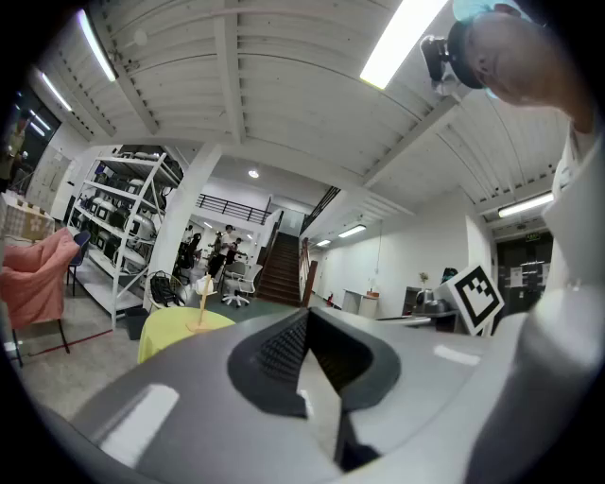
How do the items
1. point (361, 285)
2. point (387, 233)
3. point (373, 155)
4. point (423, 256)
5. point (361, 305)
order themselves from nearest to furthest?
point (373, 155) → point (423, 256) → point (361, 305) → point (387, 233) → point (361, 285)

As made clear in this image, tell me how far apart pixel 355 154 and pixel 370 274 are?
2633mm

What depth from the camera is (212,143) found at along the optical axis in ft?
5.28

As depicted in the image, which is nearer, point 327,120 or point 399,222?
point 327,120

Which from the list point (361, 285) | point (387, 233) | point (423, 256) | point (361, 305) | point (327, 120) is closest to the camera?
point (327, 120)

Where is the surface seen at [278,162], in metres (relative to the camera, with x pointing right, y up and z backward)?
(-0.370, 1.137, -1.816)

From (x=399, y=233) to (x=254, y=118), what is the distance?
10.307ft

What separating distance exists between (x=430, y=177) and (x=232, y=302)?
386.8 centimetres

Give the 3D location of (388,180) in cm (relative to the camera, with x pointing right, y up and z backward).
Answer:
(129.4, 99.3, -194.1)

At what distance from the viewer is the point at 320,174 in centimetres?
193.9

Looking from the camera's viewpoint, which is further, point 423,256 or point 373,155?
point 423,256

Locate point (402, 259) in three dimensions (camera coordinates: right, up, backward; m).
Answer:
(1.814, -0.297, -2.364)

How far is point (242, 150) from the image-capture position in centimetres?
172.7

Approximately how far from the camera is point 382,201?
255.2cm

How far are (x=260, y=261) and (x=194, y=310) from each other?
2519 mm

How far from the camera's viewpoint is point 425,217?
79.01 inches

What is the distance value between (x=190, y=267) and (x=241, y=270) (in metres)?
1.12

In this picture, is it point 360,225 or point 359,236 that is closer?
point 360,225

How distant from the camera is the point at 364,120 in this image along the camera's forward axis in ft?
3.92

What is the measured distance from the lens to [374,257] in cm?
320.4

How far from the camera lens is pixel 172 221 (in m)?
1.36

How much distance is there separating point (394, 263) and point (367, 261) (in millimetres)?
965

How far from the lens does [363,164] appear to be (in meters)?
1.82
